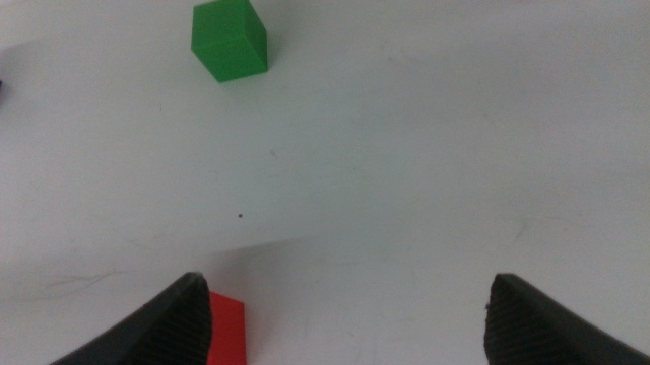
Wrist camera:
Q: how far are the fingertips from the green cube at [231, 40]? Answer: 0.324 m
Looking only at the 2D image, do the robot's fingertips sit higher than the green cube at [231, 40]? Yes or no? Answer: no
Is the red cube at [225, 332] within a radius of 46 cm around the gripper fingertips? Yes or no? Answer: yes
